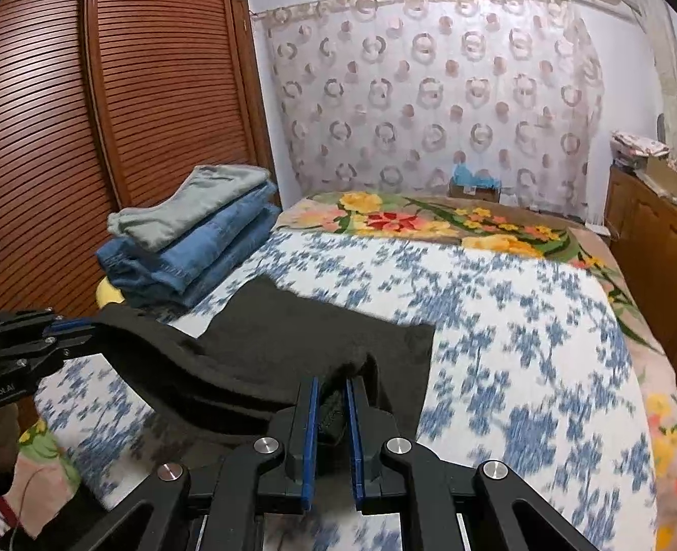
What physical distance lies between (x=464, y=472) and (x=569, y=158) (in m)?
2.236

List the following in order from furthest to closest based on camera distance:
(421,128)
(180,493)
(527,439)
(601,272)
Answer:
(421,128), (601,272), (527,439), (180,493)

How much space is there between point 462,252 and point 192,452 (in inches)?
16.26

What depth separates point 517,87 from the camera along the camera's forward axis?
151.6cm

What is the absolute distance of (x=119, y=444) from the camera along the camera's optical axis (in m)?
0.216

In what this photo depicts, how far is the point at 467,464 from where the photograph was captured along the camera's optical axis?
0.188m

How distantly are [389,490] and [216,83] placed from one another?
1.480 meters

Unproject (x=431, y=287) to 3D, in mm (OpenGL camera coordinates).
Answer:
(110, -13, -374)

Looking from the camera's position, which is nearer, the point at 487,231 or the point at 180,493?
the point at 180,493

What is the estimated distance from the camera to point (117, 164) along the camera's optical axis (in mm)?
807

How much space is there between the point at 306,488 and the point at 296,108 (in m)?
2.391

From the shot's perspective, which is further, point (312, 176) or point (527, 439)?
point (312, 176)

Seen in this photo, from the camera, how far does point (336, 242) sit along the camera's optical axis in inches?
19.70

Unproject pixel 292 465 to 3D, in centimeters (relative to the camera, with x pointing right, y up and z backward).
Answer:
(-1.1, -4.7, -7.1)

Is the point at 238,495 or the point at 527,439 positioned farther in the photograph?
the point at 527,439

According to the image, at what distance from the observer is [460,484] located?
0.064 meters

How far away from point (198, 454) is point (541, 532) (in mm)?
247

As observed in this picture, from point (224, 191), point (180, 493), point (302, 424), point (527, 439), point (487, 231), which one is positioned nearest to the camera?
point (180, 493)

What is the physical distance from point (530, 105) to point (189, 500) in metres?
2.221

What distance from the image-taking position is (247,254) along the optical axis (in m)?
0.492

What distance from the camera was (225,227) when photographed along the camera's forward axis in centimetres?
43.2

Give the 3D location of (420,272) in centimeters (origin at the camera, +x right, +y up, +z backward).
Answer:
(10.4, 0.4, -40.4)

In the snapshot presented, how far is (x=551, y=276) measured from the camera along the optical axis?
1.237 feet
